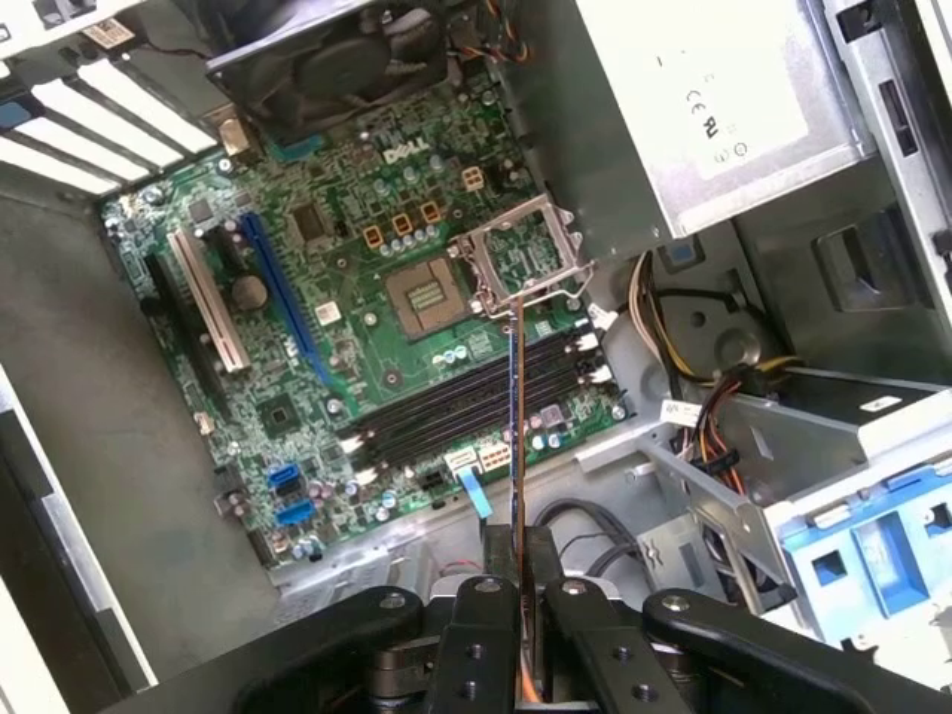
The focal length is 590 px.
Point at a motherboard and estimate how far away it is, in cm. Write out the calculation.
Location: (325, 290)
Edges: (184, 401), (576, 244)
Span in the image = √((576 - 184)² + (401 - 244)²) = 422 px
Real span ≈ 25.1 cm
Depth = focal length · real span / span in the image = 590 · 25.1 / 422 = 35.1 cm
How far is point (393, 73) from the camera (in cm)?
27.2
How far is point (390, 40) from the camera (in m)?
0.242
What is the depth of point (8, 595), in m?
0.199
